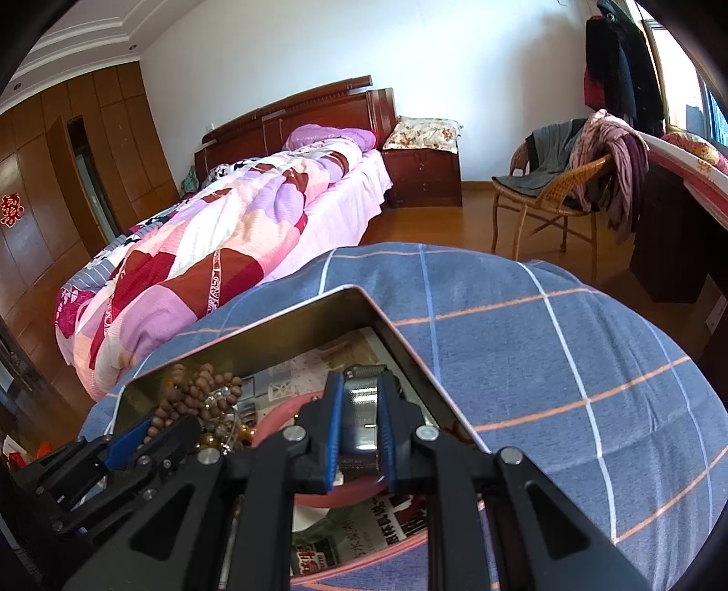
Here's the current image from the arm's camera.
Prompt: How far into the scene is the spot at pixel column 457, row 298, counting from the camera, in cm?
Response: 20.4

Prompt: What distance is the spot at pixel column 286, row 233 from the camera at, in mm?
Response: 720

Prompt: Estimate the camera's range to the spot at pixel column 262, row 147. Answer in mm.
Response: 2029

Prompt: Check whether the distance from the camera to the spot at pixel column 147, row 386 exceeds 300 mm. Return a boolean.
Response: False

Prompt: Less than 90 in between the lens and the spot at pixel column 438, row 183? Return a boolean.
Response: True

